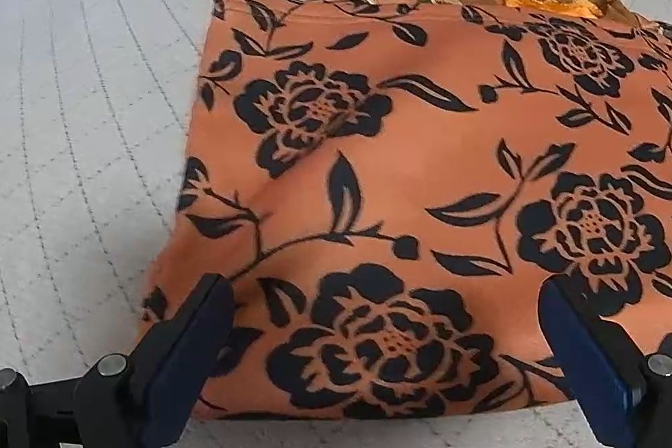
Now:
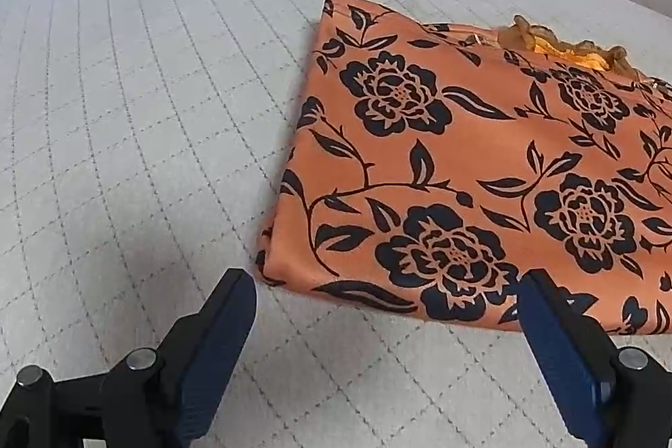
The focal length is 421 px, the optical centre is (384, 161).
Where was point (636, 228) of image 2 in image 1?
[665, 228]
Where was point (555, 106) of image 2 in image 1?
[537, 70]
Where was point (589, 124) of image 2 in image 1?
[585, 89]
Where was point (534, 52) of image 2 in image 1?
[505, 5]
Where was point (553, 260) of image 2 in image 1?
hidden
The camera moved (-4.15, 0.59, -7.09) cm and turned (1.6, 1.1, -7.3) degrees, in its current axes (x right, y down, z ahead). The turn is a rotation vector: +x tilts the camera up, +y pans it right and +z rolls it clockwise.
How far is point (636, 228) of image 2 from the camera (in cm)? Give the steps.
Same point in image 1: (665, 228)
Lens distortion: too large to triangulate
Depth by eye ≈ 24.8 cm
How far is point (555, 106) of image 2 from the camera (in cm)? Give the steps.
Same point in image 1: (537, 70)
Lens distortion: too large to triangulate
Depth by eye ≈ 30.3 cm
